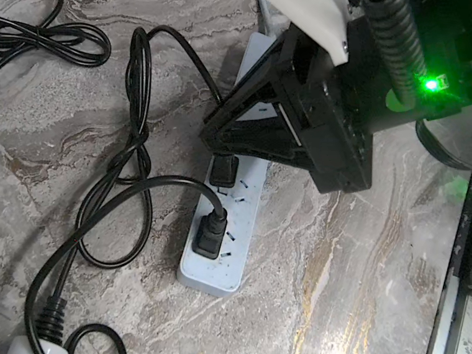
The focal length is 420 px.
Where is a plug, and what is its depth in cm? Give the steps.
Location: (210, 232)
Edges: (204, 256), (216, 209)
Span in pixels = √((216 - 204)² + (256 - 209)²) = 49 px
Real span ≈ 3.2 cm
Distance from the camera = focal length × real span / span in pixels = 420 × 3.2 / 49 = 27.4 cm
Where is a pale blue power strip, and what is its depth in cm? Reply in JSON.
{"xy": [215, 276], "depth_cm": 28.7}
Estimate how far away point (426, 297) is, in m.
0.343
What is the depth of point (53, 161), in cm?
32.4
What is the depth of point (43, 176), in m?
0.317
